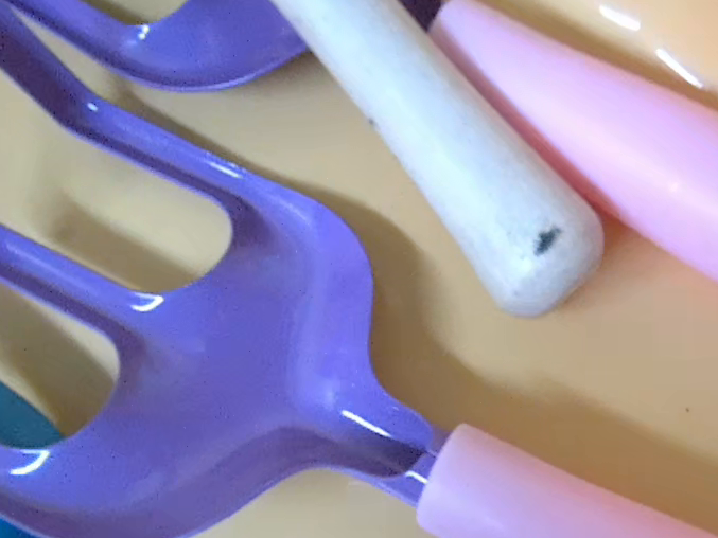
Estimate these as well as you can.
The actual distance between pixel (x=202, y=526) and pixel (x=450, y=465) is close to 4 cm.
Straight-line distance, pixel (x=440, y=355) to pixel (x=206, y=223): 6 cm.
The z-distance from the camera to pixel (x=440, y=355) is 14 cm.
